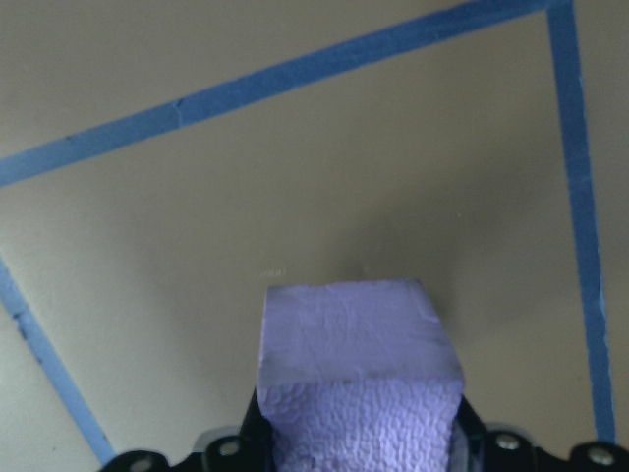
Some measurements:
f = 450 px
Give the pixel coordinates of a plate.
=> I can't tell, because I don't see any plate.
Locate a purple block with one point.
=> x=359, y=380
Compute the depth of point x=89, y=245 in camera coordinates. Use a full sentence.
=> From where the picture was taken, point x=89, y=245 is about 18.6 centimeters away.
How far off is point x=442, y=178 from whoever took this picture? Use a full sentence.
=> Point x=442, y=178 has a depth from the camera of 18.0 centimeters.
